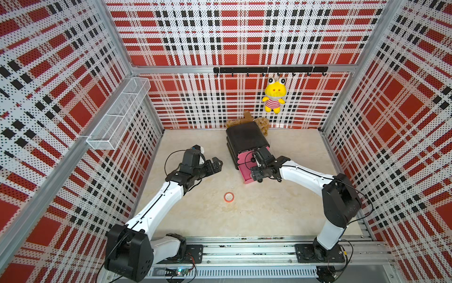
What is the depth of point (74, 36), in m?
0.61
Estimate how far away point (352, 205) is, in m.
0.49
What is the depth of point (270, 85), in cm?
93.4
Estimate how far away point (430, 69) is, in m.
0.59
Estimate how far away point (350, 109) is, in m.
1.01
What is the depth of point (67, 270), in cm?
57.9
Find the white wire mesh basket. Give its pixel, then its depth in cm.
(107, 135), 69.7 cm
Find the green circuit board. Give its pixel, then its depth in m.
(168, 272), 0.738 m
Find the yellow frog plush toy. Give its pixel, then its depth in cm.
(275, 90), 93.5 cm
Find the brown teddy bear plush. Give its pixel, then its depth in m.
(263, 123), 1.154 m
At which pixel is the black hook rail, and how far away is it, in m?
(308, 69), 0.908 m
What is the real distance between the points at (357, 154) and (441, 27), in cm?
57.9
